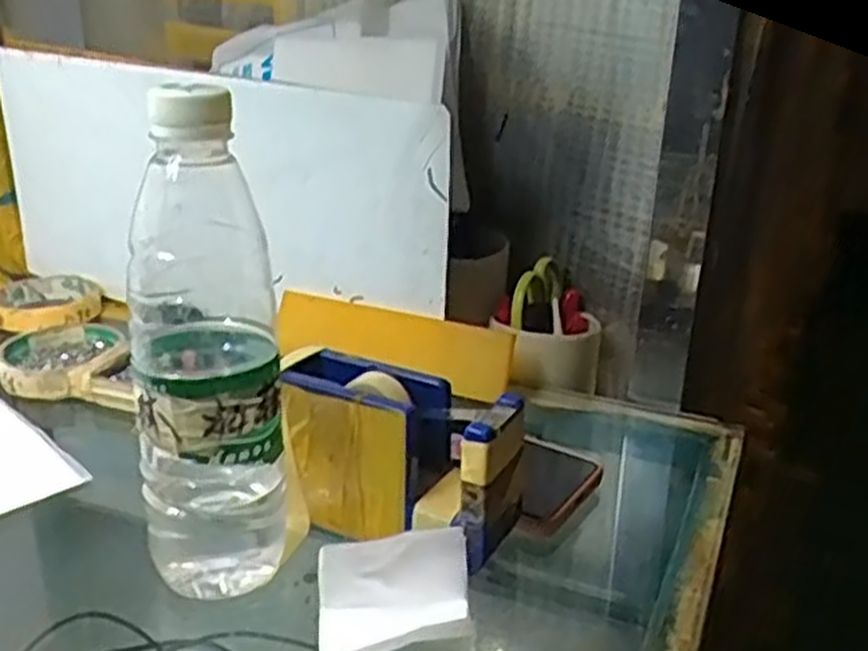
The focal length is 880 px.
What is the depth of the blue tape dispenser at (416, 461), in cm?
45.0
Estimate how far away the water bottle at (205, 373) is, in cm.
39.1
